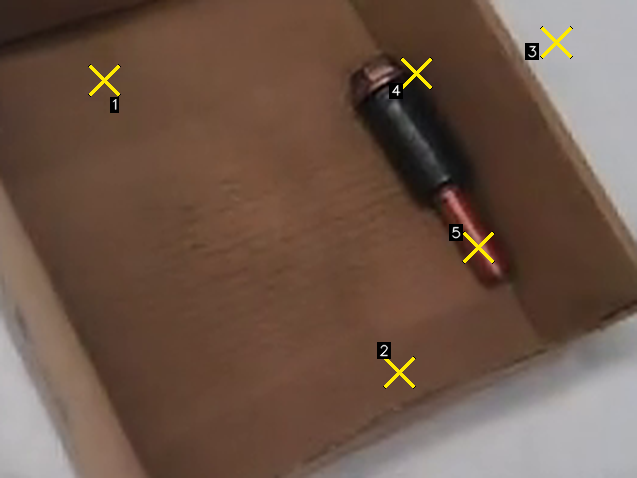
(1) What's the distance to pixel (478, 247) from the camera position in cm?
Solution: ~35.4 cm
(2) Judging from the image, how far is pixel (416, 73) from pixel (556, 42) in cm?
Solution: ~6.3 cm
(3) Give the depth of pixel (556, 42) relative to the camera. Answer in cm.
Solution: ~40.6 cm
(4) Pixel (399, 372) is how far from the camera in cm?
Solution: ~34.2 cm
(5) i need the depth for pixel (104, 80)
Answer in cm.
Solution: ~34.6 cm
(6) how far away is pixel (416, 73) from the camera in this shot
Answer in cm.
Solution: ~36.8 cm
